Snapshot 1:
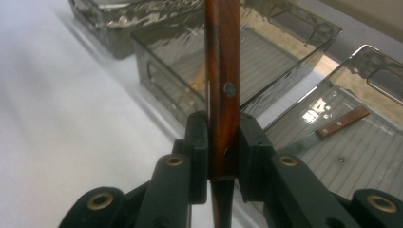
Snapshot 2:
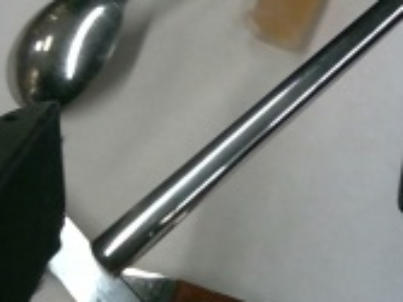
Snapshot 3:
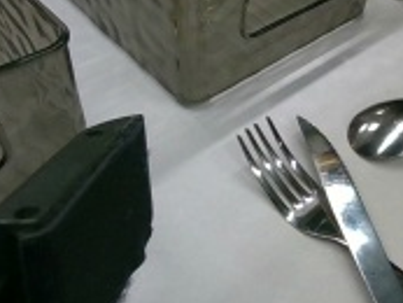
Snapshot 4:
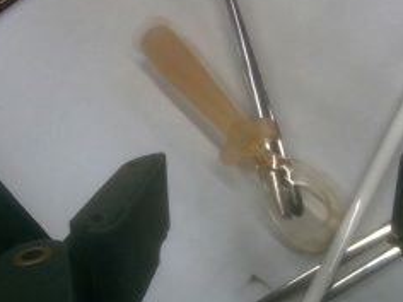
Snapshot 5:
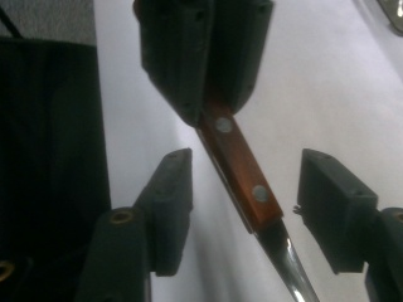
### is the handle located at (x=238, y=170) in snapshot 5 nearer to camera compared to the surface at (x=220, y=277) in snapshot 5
Yes.

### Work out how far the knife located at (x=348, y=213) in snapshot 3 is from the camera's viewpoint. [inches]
8.7

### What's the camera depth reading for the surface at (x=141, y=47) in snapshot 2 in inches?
7.4

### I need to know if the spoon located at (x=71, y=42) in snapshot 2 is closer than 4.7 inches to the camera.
No.

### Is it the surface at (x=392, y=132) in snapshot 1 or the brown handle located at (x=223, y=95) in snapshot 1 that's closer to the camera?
brown handle located at (x=223, y=95) in snapshot 1

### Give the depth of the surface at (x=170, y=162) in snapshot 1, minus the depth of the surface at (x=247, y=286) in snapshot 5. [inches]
-2.1

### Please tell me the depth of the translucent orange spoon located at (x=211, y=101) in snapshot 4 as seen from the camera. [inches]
6.4

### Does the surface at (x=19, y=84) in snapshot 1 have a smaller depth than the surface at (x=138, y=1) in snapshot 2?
No.

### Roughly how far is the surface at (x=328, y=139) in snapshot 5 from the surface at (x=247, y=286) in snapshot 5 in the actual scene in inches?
3.9

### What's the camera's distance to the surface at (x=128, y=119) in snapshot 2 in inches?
7.1

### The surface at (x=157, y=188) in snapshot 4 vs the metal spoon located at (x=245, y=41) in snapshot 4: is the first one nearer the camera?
Yes.

